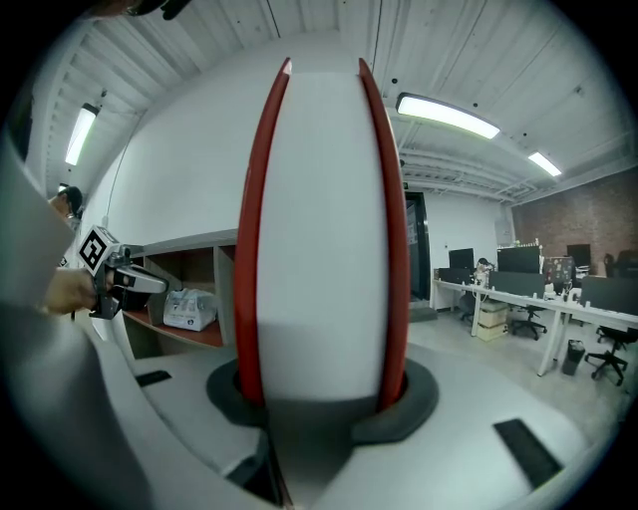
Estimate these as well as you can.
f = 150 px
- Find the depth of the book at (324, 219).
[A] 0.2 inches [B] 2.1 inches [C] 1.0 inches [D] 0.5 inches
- [B]
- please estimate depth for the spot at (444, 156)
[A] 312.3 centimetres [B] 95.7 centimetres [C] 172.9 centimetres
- [C]
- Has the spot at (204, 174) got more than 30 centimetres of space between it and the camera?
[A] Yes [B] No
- [A]
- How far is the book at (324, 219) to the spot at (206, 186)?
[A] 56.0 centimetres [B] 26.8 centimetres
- [A]
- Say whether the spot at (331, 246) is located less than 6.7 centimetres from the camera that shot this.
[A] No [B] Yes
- [B]
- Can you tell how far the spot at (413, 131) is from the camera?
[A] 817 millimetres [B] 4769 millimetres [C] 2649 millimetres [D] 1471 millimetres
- [D]
